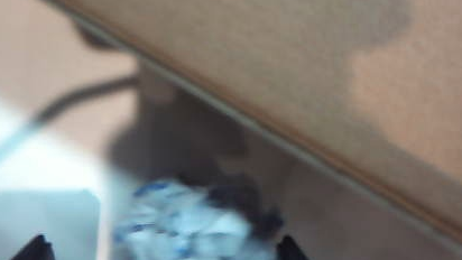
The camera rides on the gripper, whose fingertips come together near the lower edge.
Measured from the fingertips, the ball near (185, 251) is 7 mm away.
